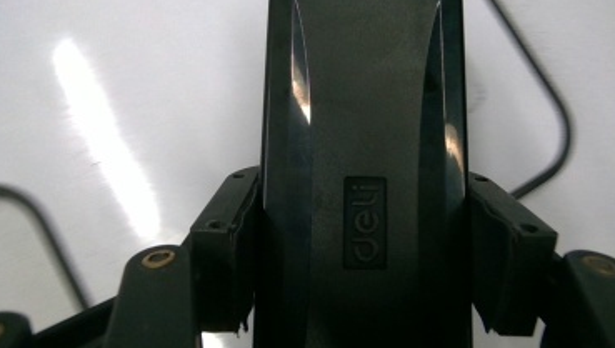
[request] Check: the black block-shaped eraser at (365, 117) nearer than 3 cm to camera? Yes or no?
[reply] no
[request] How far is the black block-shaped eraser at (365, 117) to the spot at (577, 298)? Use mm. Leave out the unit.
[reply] 47
